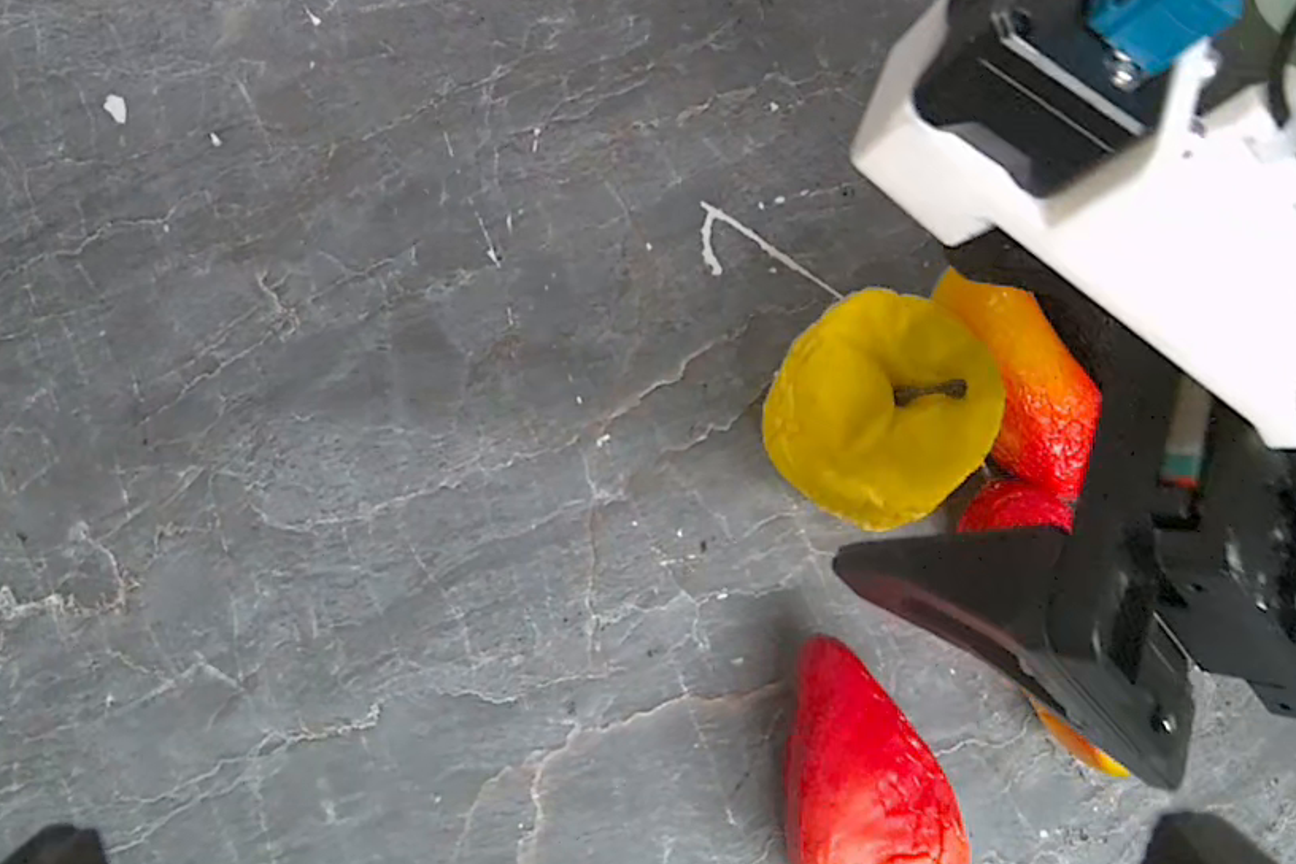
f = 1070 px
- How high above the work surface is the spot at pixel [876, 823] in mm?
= 46
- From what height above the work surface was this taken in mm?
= 338
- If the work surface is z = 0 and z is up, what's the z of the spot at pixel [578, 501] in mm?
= 0
